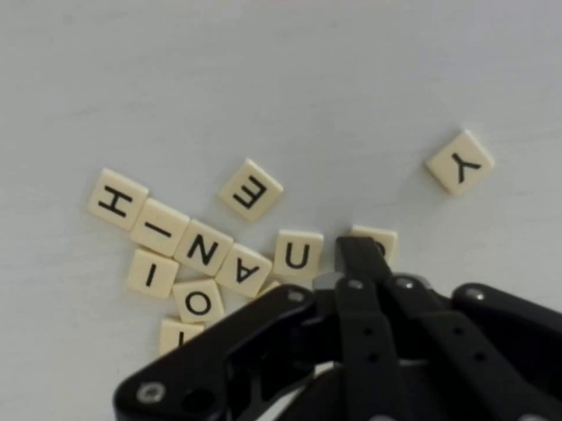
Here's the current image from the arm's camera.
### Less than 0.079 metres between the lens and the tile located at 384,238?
no

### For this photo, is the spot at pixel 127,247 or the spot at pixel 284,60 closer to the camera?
the spot at pixel 284,60

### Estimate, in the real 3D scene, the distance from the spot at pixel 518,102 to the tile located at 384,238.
roughly 0.069 metres

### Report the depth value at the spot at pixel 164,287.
roughly 0.178 metres

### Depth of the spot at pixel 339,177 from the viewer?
roughly 0.165 metres

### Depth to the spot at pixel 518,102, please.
roughly 0.155 metres

